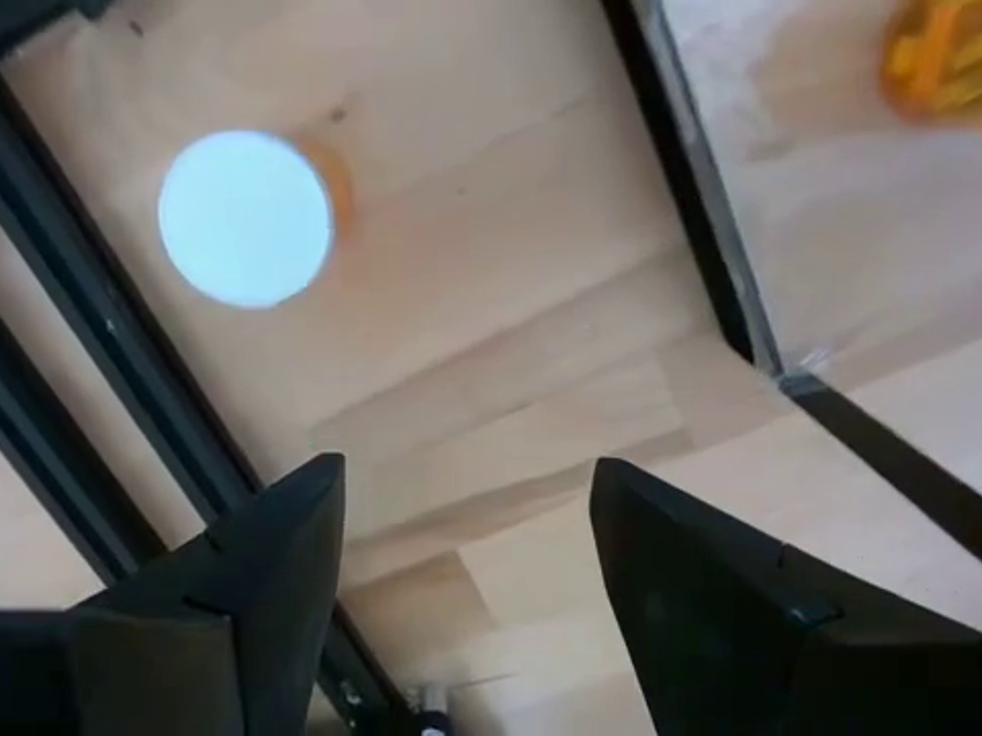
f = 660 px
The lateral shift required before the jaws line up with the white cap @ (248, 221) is 52 mm left.
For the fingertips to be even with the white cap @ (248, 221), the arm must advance 77 mm.
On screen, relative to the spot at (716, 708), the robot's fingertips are higher.
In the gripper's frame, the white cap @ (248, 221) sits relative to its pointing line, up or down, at 34 mm up.
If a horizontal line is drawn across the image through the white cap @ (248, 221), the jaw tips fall below it.
